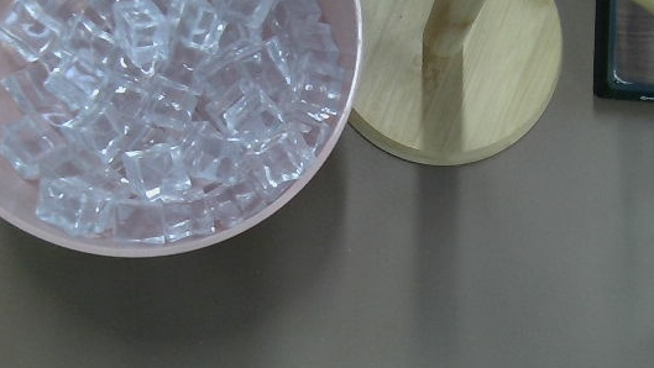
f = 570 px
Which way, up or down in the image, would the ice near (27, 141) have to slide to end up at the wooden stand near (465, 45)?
Up
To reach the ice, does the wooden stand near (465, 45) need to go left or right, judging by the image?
Left
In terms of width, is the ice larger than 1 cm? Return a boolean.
True
